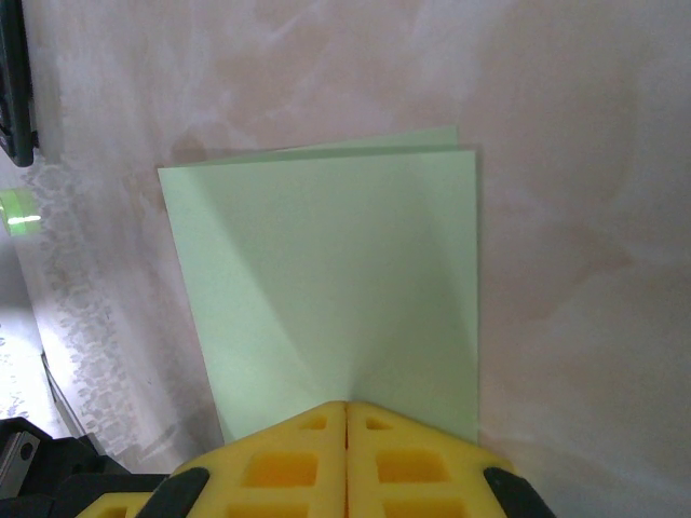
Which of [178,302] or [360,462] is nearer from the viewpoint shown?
[360,462]

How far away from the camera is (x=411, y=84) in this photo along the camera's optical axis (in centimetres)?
6.3

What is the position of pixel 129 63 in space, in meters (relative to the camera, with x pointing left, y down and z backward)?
(0.070, -0.065, -0.136)

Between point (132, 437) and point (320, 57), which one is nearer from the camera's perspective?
point (320, 57)

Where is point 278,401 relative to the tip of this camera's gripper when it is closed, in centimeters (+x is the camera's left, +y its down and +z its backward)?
(2.0, 0.4, -2.7)

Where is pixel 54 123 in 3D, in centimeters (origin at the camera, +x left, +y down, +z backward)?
(15.7, -7.6, -22.7)

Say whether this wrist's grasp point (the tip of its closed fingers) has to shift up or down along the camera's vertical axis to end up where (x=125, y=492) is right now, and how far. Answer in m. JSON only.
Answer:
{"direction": "down", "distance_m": 0.041}

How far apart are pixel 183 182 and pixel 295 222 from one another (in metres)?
0.053

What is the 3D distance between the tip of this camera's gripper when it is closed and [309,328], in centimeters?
2.3

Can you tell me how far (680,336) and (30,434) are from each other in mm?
204

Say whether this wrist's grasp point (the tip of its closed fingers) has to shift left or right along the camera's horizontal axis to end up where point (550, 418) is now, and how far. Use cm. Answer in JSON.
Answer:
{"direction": "right", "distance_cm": 2.9}

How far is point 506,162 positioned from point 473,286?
0.062ft

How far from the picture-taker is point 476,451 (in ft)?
0.224

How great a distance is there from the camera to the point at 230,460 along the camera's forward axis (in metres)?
0.066

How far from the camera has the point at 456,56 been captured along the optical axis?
0.189ft

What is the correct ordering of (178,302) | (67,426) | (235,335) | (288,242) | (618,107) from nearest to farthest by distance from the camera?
1. (618,107)
2. (288,242)
3. (235,335)
4. (178,302)
5. (67,426)

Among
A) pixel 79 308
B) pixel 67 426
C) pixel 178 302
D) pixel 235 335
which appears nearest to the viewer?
pixel 235 335

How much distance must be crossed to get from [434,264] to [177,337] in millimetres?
130

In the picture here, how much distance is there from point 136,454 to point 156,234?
0.205 m

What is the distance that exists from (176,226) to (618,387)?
127 mm

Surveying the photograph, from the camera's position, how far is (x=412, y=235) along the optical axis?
7.0 cm

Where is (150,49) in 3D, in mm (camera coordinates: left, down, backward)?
(57, -63, -123)

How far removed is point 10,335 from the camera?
0.571 metres

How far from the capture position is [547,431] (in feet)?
0.201

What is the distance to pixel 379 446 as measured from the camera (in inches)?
2.77

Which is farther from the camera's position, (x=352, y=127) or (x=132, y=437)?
(x=132, y=437)

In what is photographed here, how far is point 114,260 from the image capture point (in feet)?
0.670
